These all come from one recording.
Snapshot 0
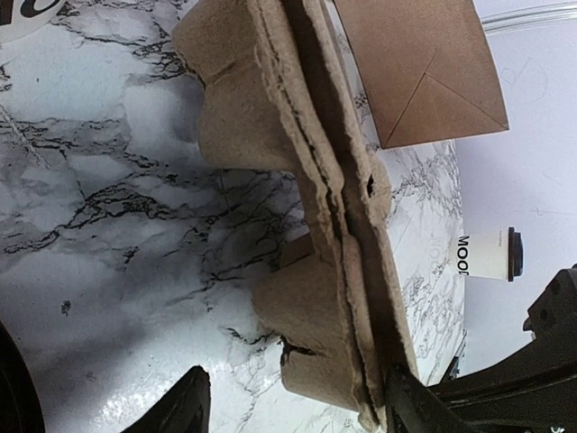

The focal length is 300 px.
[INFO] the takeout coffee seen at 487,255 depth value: 40.6 centimetres
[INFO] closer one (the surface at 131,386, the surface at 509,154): the surface at 131,386
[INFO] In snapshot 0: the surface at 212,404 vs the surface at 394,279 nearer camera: the surface at 394,279
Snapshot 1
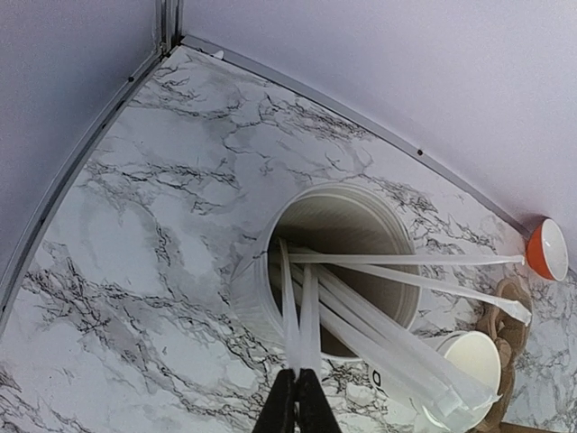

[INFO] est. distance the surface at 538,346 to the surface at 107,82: 82.7 centimetres
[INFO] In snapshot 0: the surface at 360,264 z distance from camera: 8.8 centimetres
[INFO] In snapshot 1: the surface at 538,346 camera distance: 41.0 centimetres
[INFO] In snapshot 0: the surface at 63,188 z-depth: 8.5 centimetres
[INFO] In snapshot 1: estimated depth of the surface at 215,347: 27.2 centimetres
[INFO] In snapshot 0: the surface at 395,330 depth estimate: 8.4 centimetres
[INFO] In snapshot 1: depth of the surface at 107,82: 32.7 centimetres
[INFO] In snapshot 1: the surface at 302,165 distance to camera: 36.1 centimetres
